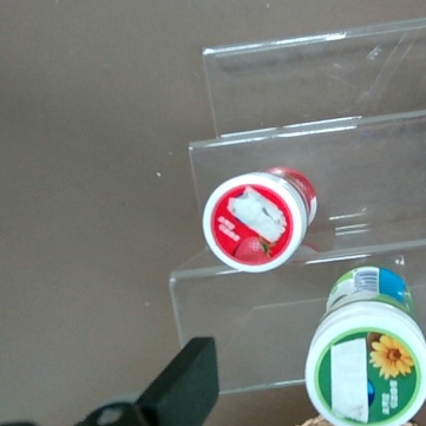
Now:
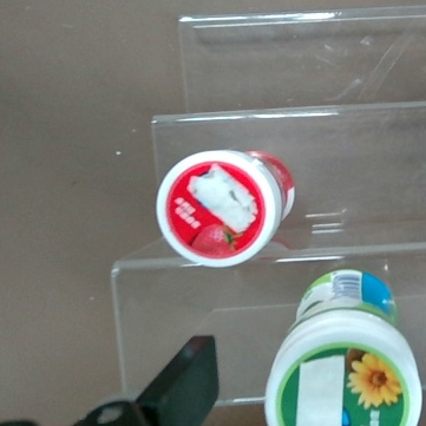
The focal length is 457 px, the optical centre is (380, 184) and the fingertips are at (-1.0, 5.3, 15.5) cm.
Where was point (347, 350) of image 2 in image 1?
[367, 333]
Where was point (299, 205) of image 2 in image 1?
[322, 211]
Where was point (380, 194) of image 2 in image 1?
[393, 196]
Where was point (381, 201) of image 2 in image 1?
[394, 202]
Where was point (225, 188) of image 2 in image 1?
[258, 206]
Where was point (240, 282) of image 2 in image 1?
[276, 283]
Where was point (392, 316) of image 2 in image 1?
[406, 304]
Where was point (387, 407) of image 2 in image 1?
[403, 377]
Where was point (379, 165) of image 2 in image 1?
[390, 171]
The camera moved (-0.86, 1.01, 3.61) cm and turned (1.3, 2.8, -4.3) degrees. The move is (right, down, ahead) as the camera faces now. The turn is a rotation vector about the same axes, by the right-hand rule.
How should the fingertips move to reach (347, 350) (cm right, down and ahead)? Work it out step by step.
Match in image 1: (367, 333)
Lens distortion: small
With the camera's turn undone = (367, 333) rotated by (-1.3, -2.8, 4.3) degrees = (333, 343)
Disparity in x = 333 - 347 = -14 px
Pixels from centre = 333 - 380 = -47 px
Depth = (focal length * move right - pixels from centre * move ahead) / disparity = (457 * (-0.86) - (-47) * 3.61) / (-14) = (-393.02 - (-169.67)) / (-14) = -223.35 / (-14) = 16.0 cm
Right of the camera = (x - centre x) * depth / focal length = (347 - 380) * 16.0 / 457 = -1.2 cm
Down from the camera = (y - centre y) * depth / focal length = (350 - 184) * 16.0 / 457 = 5.8 cm
From the fingertips = (right, down, depth) - fingertips = (-1.2, 5.8, 16.0) - (-1.0, 5.3, 15.5) = (-0.2, 0.5, 0.5) cm
Between the fingers? yes
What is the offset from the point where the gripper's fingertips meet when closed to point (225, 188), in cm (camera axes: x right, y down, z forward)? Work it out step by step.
Match in image 1: (258, 206)
Lens distortion: small
With the camera's turn undone = (258, 206) rotated by (-1.3, -2.8, 4.3) degrees = (232, 207)
Disparity in y = 207 - 188 = 19 px
Pixels from centre = 207 - 184 = 23 px
Depth = (focal length * move down - pixels from centre * move ahead) / disparity = (457 * 1.01 - 23 * 3.61) / 19 = (461.57 - 83.03) / 19 = 378.54 / 19 = 19.9 cm
Right of the camera = (x - centre x) * depth / focal length = (225 - 380) * 19.9 / 457 = -6.7 cm
Down from the camera = (y - centre y) * depth / focal length = (188 - 184) * 19.9 / 457 = 0.2 cm
From the fingertips = (right, down, depth) - fingertips = (-6.7, 0.2, 19.9) - (-1.0, 5.3, 15.5) = (-5.7, -5.1, 4.4) cm
Between the fingers? no
